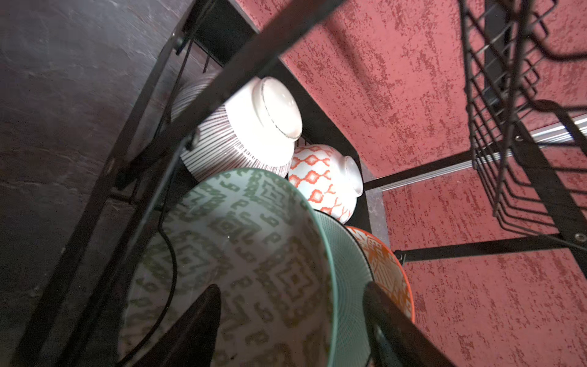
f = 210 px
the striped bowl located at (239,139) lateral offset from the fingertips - left: 3.3 centimeters
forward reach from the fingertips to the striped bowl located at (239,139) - 7.6 centimeters
